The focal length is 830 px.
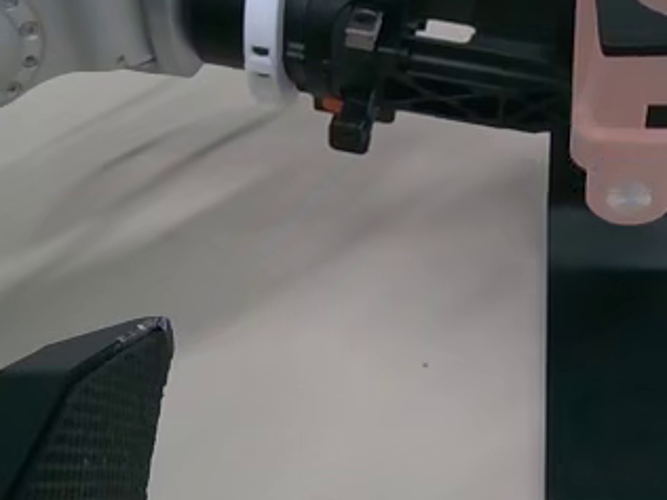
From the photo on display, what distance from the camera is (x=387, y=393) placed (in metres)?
0.276

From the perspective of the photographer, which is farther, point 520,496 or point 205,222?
point 205,222

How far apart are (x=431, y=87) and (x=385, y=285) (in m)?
0.082

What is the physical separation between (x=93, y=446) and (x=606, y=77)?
0.609 feet

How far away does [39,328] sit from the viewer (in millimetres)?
322

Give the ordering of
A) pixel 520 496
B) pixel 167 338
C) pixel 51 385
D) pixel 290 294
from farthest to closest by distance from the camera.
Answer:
pixel 290 294 → pixel 520 496 → pixel 167 338 → pixel 51 385

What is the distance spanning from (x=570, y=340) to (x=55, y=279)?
0.660 ft

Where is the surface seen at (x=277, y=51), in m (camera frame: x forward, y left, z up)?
(0.253, 0.017, 0.060)

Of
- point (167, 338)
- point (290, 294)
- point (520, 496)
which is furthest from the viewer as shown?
point (290, 294)

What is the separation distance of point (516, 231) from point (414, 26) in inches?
3.75

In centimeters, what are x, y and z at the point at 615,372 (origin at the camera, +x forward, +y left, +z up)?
(26.5, -9.0, -3.9)

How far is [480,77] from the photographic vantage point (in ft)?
0.832

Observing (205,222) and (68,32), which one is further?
(205,222)

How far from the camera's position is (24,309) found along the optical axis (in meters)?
0.331

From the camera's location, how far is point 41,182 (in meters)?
0.387

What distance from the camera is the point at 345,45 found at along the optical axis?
24.5cm

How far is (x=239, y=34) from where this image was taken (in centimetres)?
26.3

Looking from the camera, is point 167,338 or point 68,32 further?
point 68,32

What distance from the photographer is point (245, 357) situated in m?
0.296

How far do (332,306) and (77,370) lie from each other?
23.1 cm

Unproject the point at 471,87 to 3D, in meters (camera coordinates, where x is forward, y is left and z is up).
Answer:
(0.256, -0.042, 0.050)

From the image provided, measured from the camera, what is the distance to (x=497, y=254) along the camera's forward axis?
0.312 metres

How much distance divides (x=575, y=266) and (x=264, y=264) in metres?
0.117
